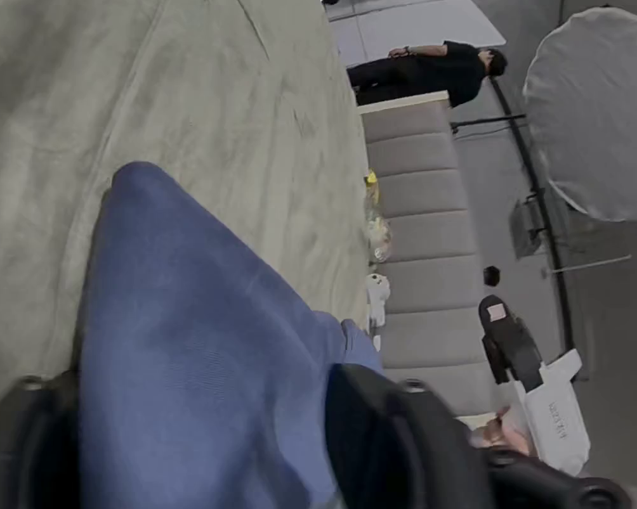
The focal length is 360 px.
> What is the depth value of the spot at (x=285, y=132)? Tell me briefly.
1.0ft or so.
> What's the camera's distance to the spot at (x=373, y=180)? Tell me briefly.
Depth: 3.8ft.
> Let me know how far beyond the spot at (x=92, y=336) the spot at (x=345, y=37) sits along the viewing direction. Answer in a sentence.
The gap is 9.5ft.
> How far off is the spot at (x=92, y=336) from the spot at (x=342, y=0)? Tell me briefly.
About 13.8ft, straight-line.
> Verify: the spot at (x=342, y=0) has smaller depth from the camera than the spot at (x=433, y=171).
nope
